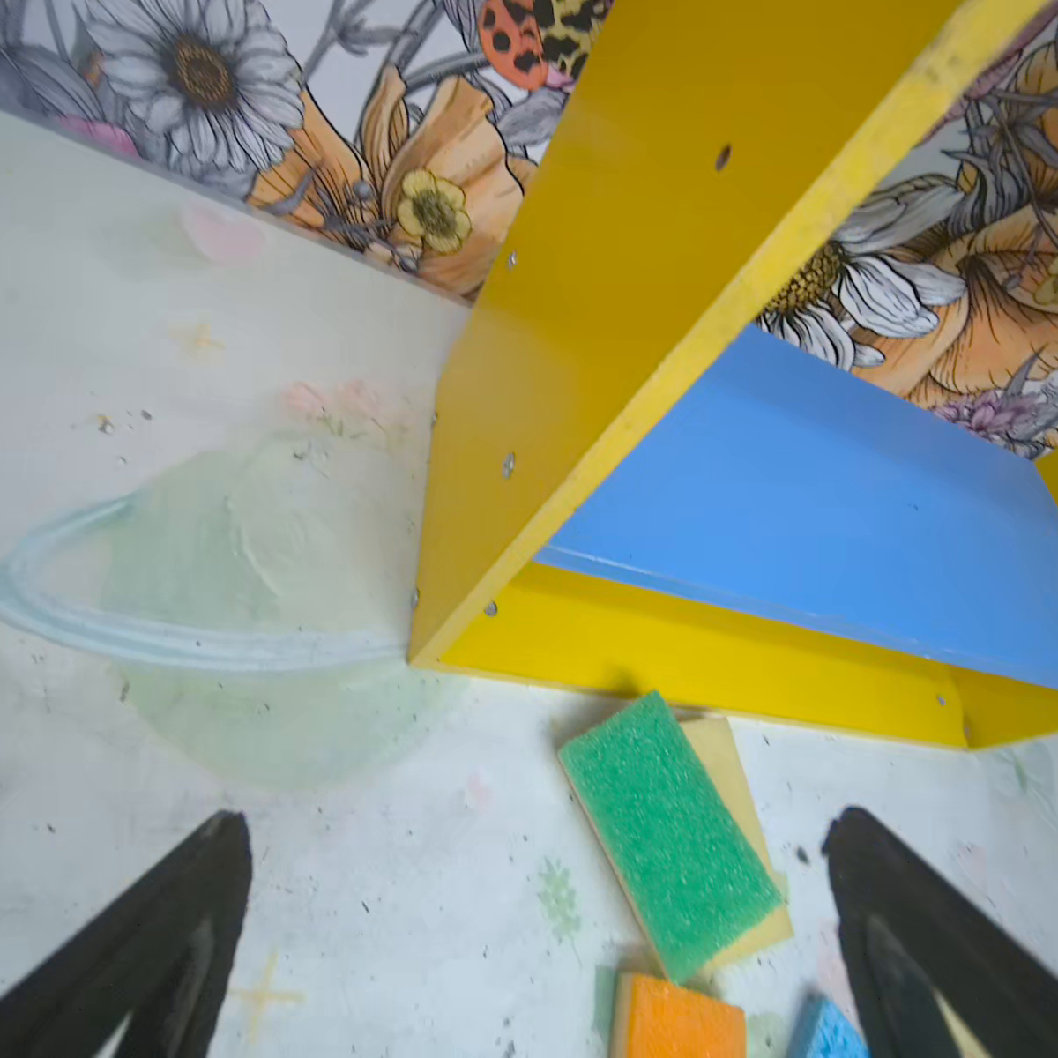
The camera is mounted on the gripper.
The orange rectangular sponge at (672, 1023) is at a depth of 28.8 centimeters.
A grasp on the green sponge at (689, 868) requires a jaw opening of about 6.8 centimeters.
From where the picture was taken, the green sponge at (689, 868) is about 30.9 centimeters away.
